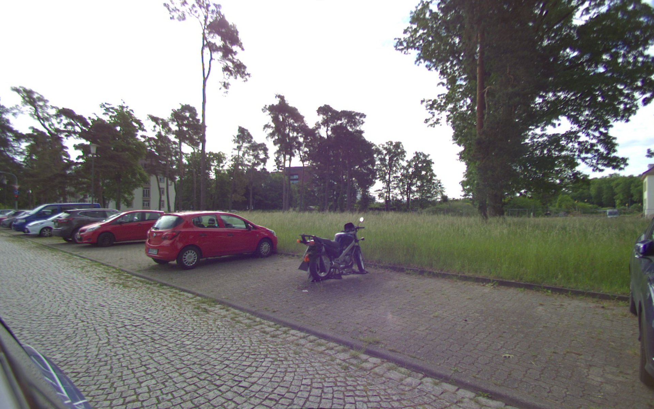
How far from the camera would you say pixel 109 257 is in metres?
11.6

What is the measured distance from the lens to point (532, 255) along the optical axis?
7.54 m

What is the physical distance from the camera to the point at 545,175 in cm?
2353

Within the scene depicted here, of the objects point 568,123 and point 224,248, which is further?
point 568,123

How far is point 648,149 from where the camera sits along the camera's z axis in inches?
1500

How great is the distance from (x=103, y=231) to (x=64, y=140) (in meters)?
36.7

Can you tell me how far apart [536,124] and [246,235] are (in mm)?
24042

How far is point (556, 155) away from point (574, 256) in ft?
75.5

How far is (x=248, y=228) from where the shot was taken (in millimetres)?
10154

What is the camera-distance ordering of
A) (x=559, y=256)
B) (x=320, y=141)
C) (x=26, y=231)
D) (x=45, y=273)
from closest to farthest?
(x=559, y=256) < (x=45, y=273) < (x=26, y=231) < (x=320, y=141)

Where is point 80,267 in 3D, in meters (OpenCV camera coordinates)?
(-6.69, 1.73, 9.40)

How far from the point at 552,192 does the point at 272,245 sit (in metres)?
22.2

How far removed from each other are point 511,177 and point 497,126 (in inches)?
132

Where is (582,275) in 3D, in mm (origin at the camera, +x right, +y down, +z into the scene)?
(5044, 1359, 6582)

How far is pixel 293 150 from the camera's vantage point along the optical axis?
191 feet

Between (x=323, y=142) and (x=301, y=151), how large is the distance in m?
4.78

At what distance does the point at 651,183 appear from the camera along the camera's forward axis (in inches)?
2740

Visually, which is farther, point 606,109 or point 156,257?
point 606,109

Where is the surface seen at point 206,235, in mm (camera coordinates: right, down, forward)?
(-3111, 834, 9154)

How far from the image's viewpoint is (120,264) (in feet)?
33.1

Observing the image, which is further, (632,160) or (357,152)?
(357,152)

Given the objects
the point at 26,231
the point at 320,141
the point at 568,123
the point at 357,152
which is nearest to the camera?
the point at 26,231

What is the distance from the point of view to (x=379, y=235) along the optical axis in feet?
32.3
